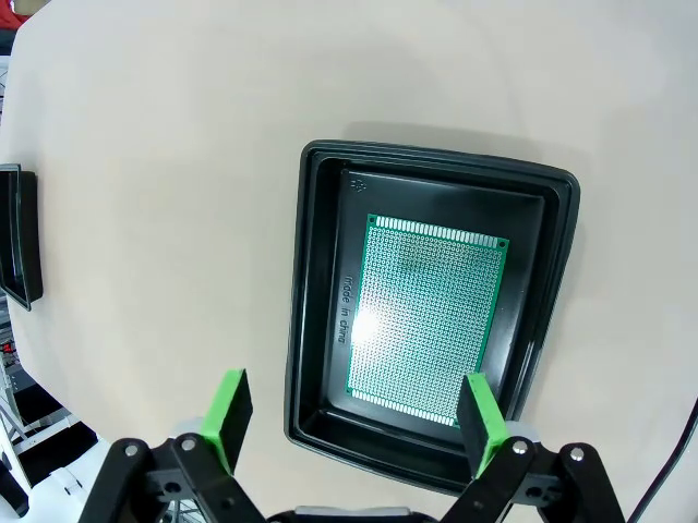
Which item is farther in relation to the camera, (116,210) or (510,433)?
(116,210)

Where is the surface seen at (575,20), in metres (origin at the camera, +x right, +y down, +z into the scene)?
(0.126, -0.140, 0.158)

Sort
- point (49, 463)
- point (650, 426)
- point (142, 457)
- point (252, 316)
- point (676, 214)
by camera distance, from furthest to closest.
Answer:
point (49, 463) → point (252, 316) → point (650, 426) → point (676, 214) → point (142, 457)

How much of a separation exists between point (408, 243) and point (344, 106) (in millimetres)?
91

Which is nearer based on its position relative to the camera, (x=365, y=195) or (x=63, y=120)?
(x=365, y=195)

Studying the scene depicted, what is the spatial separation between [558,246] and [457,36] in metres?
0.128

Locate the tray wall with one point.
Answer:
(311,328)

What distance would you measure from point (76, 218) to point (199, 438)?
14.50 inches

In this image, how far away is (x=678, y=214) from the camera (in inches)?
6.21

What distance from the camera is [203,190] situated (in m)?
0.270

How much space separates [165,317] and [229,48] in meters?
0.225

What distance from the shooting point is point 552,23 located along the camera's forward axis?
0.164 meters

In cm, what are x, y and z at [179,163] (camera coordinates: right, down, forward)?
(-13.0, -8.4, 27.4)

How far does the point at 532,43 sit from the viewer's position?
0.171 metres

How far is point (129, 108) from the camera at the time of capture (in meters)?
0.286

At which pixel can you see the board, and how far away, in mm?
(424, 316), 226 mm

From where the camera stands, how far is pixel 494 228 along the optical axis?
0.202m

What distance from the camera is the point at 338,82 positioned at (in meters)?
0.217

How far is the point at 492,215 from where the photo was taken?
0.201 m
